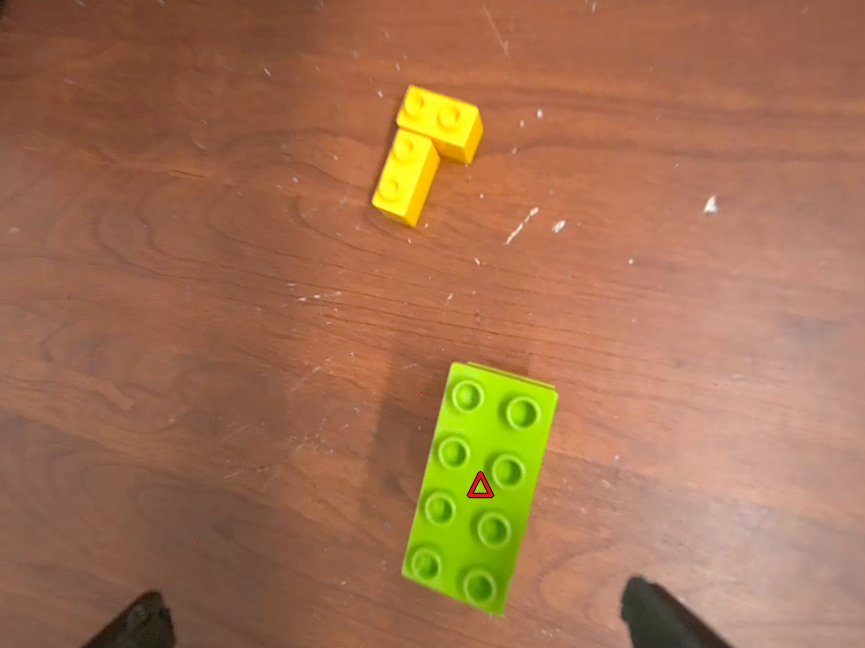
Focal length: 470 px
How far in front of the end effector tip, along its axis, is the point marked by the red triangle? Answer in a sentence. The approach depth from the fingertips to the point marked by the red triangle is about 41 millimeters.
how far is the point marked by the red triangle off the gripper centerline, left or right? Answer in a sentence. Taken left-right from the claw, the point marked by the red triangle is located 22 millimeters to the right.
